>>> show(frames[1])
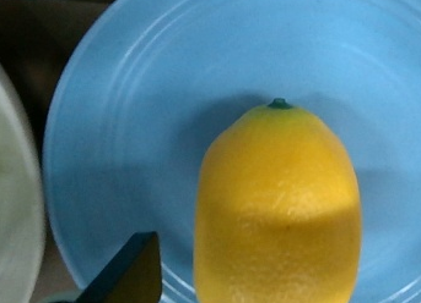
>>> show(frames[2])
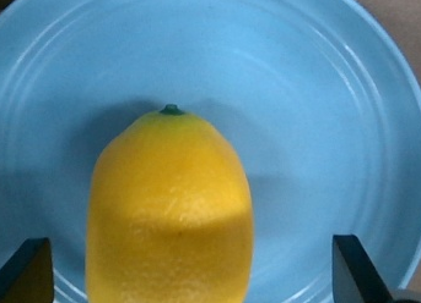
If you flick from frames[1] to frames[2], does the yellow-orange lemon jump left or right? left
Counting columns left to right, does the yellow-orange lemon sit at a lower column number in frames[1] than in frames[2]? no
